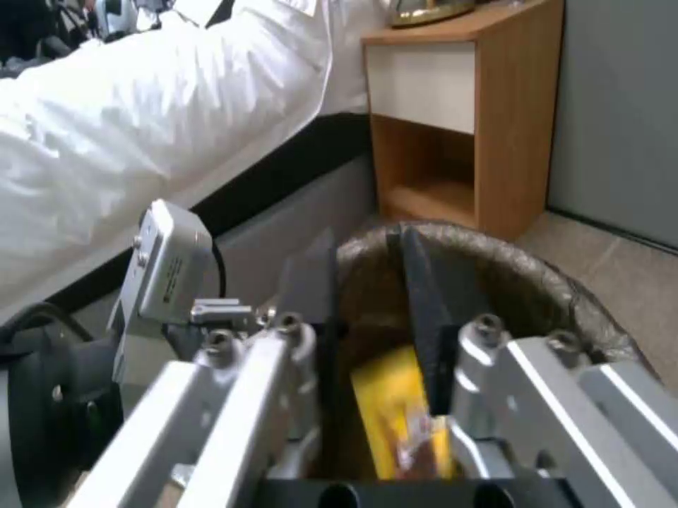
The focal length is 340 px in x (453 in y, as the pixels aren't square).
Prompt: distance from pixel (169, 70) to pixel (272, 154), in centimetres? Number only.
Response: 28.2

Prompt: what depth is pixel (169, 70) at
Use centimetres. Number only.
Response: 75.3

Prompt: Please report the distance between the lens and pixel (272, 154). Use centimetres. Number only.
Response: 93.1

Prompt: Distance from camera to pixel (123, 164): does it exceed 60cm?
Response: yes

